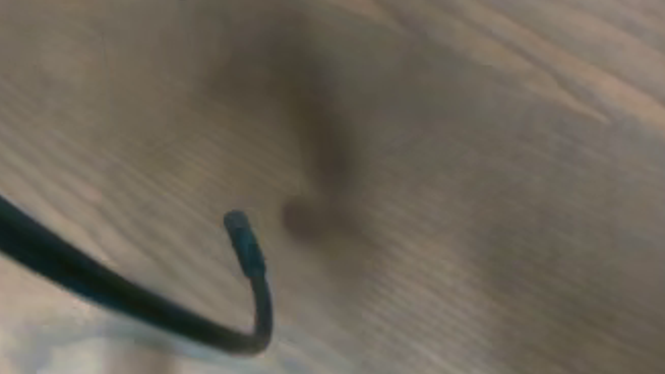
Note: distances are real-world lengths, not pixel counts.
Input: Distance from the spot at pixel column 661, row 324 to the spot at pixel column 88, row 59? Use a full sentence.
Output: The Euclidean distance from the spot at pixel column 88, row 59 to the spot at pixel column 661, row 324 measures 12.3 inches.
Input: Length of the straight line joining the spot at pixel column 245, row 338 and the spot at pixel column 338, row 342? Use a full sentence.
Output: A string stretched from the spot at pixel column 245, row 338 to the spot at pixel column 338, row 342 would measure 1.6 inches.
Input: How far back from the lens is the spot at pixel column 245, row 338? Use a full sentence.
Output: The scene depth at the spot at pixel column 245, row 338 is 11.2 inches.
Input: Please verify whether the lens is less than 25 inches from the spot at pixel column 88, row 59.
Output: yes
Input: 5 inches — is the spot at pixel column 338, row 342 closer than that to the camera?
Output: no
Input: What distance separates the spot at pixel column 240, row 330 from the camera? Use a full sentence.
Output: From the lens, the spot at pixel column 240, row 330 is about 11.3 inches away.
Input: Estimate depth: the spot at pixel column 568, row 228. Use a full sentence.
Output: As far as I can tell, the spot at pixel column 568, row 228 is 11.2 inches from the camera.
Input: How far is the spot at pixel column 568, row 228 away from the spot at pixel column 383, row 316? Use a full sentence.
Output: The spot at pixel column 568, row 228 and the spot at pixel column 383, row 316 sit about 3.5 inches from each other.
